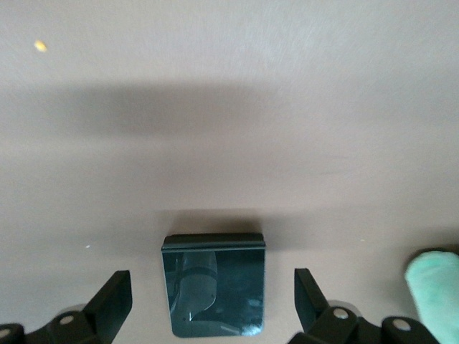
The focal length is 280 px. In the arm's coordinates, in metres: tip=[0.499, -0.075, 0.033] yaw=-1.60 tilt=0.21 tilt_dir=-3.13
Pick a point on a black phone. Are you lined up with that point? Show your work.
Black phone: pixel (214, 283)
Spot straight below the gripper: (214, 253)
Gap right in the picture ~ 0.000 m
Gap up in the picture ~ -0.023 m
Picture right, in the arm's axes = (cos(yaw), sin(yaw)) = (cos(-1.60), sin(-1.60)) = (-0.029, -1.000)
Picture up, in the arm's axes = (-sin(yaw), cos(yaw)) = (1.000, -0.029)
Move = gap right * picture right + gap up * picture up = 0.000 * (-0.029, -1.000) + (-0.023) * (1.000, -0.029) = (-0.023, 0.001) m
Goal = tip + move = (0.499, -0.075) + (-0.023, 0.001) = (0.476, -0.074) m
Length of the move = sqrt((-0.023)**2 + 0.001**2) = 0.023 m
Lined up (within 0.02 m)? 0.023 >= 0.02, so no
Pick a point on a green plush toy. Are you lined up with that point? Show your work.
Green plush toy: pixel (434, 294)
Spot straight below the gripper: (214, 253)
Gap right in the picture ~ 0.145 m
Gap up in the picture ~ -0.027 m
Picture right, in the arm's axes = (cos(yaw), sin(yaw)) = (cos(-1.60), sin(-1.60)) = (-0.029, -1.000)
Picture up, in the arm's axes = (-sin(yaw), cos(yaw)) = (1.000, -0.029)
Move = gap right * picture right + gap up * picture up = 0.145 * (-0.029, -1.000) + (-0.027) * (1.000, -0.029) = (-0.031, -0.144) m
Goal = tip + move = (0.499, -0.075) + (-0.031, -0.144) = (0.468, -0.219) m
Length of the move = sqrt((-0.031)**2 + (-0.144)**2) = 0.147 m
Lined up (within 0.02 m)? 0.147 >= 0.02, so no
